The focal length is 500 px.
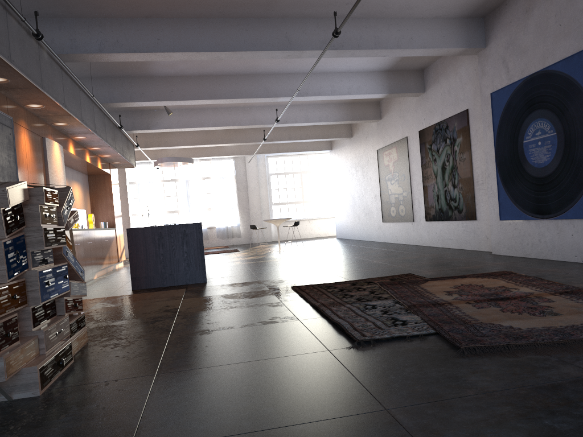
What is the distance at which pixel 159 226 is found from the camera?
789 centimetres

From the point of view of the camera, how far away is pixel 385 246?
12.9 m

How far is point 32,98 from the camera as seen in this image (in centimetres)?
646

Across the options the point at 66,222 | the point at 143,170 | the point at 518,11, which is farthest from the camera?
the point at 143,170

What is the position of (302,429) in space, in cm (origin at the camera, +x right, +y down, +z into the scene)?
(-4, 84, 213)

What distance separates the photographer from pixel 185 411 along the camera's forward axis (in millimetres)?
2443

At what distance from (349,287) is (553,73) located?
13.4 feet

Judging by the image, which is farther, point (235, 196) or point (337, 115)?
point (235, 196)

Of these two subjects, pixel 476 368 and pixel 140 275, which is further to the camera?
pixel 140 275

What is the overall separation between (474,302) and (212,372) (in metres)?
2.43

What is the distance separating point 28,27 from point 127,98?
444 centimetres

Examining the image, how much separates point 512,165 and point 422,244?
445 centimetres

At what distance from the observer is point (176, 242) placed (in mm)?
7947

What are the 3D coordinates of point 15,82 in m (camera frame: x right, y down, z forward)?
(-3.42, -1.68, 5.78)

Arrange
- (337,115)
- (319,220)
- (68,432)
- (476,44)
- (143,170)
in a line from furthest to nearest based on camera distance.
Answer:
1. (319,220)
2. (143,170)
3. (337,115)
4. (476,44)
5. (68,432)

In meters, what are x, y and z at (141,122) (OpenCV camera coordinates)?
(-4.36, -2.73, 12.82)

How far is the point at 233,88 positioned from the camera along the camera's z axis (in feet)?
34.1

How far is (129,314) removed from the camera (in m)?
5.51

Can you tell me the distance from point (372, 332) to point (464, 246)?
6.98 metres

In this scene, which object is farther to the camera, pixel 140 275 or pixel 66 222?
pixel 140 275

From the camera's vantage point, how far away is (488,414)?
2119mm

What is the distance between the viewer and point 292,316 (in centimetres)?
461

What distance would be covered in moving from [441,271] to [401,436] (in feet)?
16.9
